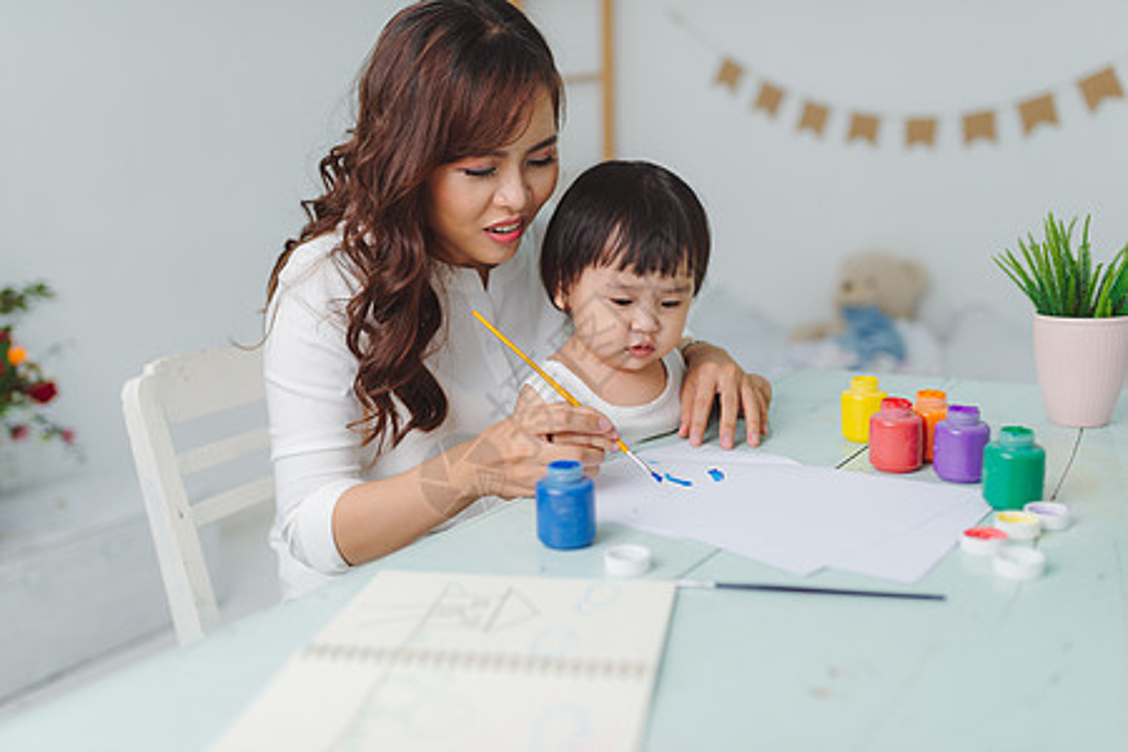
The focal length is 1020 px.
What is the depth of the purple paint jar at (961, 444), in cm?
106.7
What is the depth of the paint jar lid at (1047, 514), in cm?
93.7
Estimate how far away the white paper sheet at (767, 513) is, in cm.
99.1
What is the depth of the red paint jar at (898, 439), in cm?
111.4
